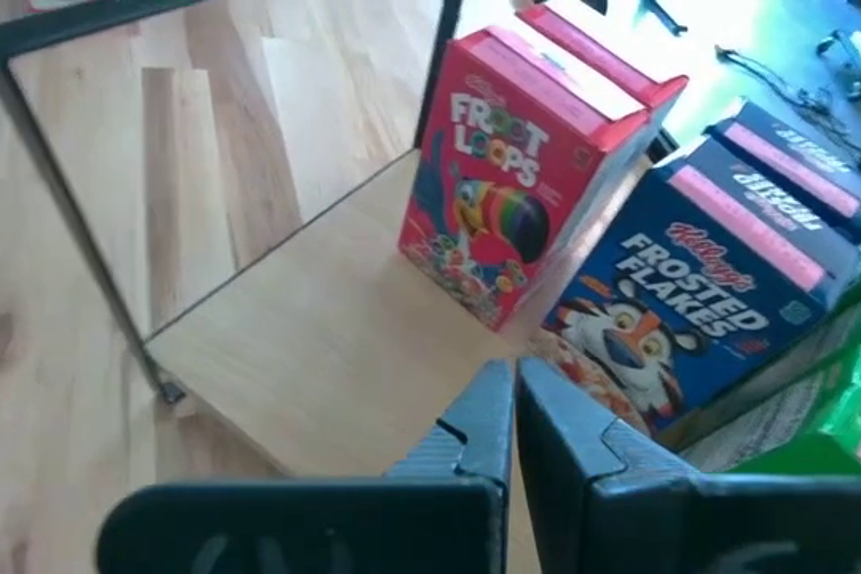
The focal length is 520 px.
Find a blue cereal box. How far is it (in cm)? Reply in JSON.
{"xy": [715, 273], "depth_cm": 18.3}
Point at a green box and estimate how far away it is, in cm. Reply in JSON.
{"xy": [857, 423], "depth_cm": 13.8}
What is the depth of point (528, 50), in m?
0.201
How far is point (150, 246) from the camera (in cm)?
29.9
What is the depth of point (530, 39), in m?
0.207
